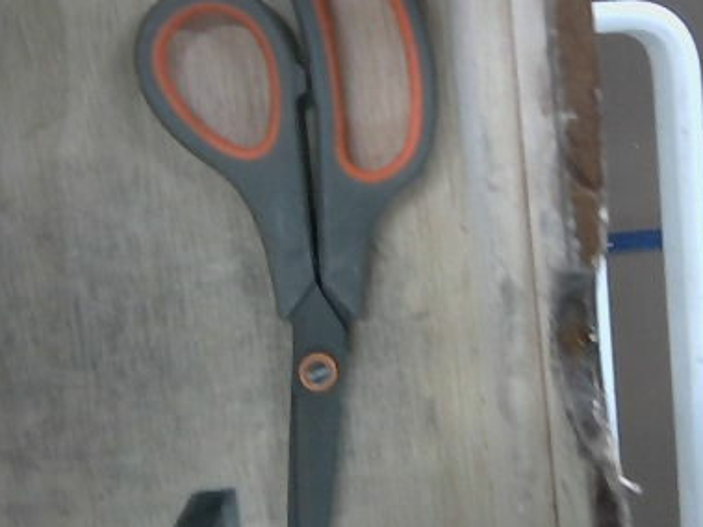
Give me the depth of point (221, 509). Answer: ~14.2 cm.
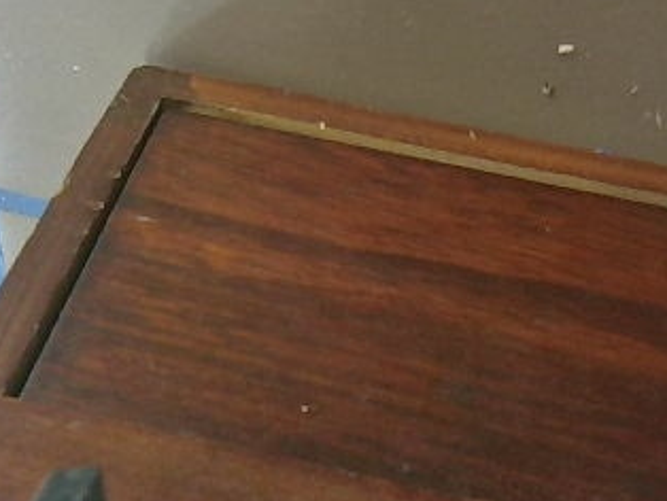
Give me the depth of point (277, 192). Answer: ~24.6 cm.
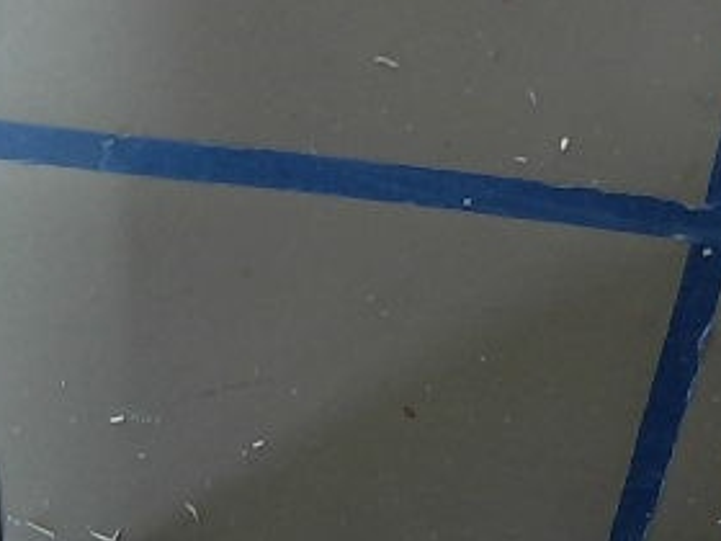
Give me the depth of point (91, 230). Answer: ~28.3 cm.
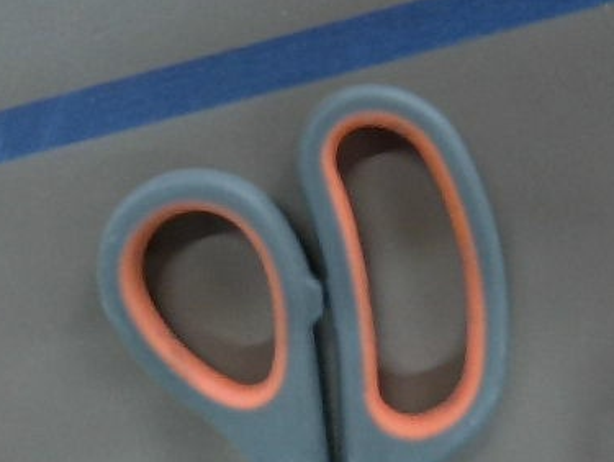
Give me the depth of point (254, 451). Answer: ~15.0 cm.
